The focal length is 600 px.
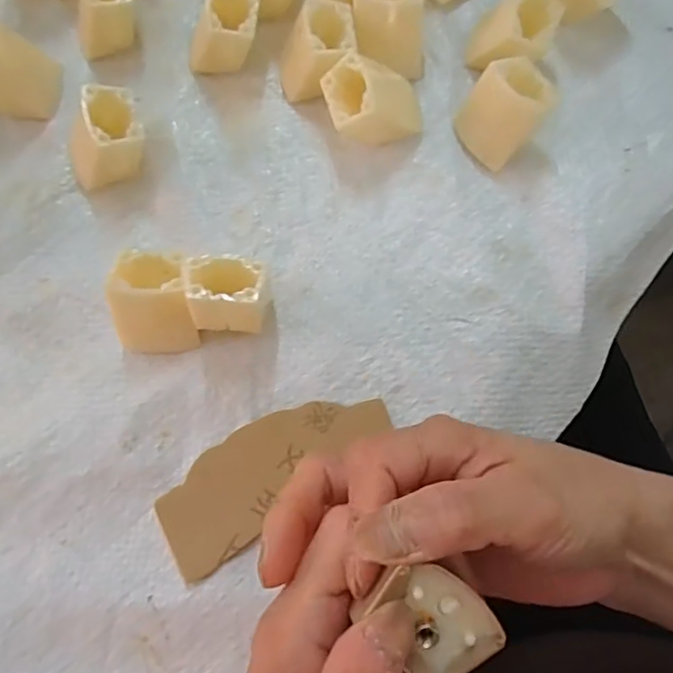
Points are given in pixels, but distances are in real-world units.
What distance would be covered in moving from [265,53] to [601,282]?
22.4 cm

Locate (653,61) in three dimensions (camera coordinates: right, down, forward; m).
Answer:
(0.177, -0.154, 0.325)

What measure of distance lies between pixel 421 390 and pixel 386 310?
0.145ft

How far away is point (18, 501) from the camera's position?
291 mm

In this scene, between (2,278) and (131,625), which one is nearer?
(131,625)

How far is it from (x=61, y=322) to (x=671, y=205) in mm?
321

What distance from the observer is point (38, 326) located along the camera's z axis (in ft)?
1.038

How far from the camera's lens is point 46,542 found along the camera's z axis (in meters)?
0.285

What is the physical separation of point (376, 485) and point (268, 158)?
0.209 metres

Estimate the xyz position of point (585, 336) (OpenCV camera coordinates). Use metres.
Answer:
(0.126, 0.000, 0.295)

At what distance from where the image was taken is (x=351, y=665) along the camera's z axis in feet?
0.528

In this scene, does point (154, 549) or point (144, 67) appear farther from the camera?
point (144, 67)

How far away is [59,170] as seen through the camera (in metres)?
0.338

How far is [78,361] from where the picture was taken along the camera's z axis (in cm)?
30.7

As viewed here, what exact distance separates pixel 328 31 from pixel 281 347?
16.5 centimetres

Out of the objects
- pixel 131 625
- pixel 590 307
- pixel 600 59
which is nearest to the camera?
pixel 131 625

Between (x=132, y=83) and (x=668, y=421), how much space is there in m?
0.956

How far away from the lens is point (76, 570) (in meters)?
0.278

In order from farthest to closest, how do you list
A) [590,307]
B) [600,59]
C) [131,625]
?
[600,59] > [590,307] > [131,625]

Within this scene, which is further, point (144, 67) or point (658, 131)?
point (144, 67)

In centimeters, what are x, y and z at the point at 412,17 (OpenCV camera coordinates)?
(4.1, -16.8, 31.9)

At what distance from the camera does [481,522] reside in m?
0.167

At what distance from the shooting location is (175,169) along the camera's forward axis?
334mm
